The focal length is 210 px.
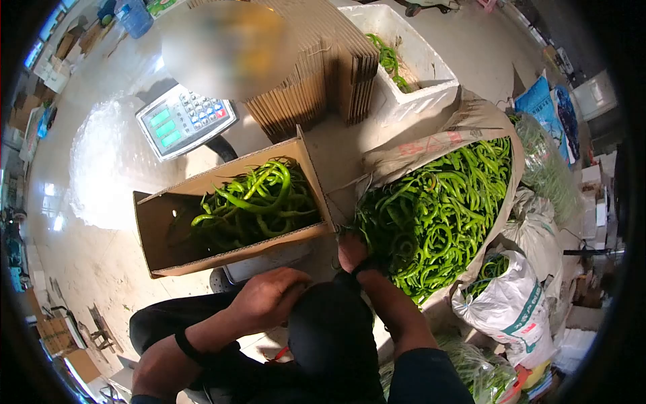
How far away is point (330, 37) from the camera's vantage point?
0.353 meters

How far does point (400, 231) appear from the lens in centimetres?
57.7

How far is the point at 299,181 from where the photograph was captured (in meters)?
0.511

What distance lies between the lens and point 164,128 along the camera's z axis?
0.372 m

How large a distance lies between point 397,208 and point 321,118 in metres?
0.407

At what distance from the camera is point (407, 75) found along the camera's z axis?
802mm

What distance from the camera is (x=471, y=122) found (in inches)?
22.53

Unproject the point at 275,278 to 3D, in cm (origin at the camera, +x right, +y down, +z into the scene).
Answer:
(-5.4, 11.7, 25.6)

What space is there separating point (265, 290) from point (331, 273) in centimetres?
47.2

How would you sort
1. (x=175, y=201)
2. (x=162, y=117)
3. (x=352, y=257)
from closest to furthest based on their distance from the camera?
(x=162, y=117) → (x=175, y=201) → (x=352, y=257)

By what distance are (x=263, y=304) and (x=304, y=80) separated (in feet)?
1.517

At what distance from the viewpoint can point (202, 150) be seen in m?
0.722

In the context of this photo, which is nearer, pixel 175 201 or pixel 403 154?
pixel 175 201

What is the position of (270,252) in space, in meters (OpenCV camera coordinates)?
(-0.135, 0.188, 0.597)

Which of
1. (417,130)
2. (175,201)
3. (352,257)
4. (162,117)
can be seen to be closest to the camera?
(162,117)

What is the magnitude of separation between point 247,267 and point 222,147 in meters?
0.393

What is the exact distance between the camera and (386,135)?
2.506 ft

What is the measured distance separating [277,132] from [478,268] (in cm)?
95.3

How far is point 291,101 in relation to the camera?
50.7 cm

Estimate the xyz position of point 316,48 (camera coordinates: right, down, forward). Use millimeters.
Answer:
(2, -295, 356)

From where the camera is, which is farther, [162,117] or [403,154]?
[403,154]

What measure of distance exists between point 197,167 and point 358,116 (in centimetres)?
64.0

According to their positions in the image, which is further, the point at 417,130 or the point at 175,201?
the point at 417,130
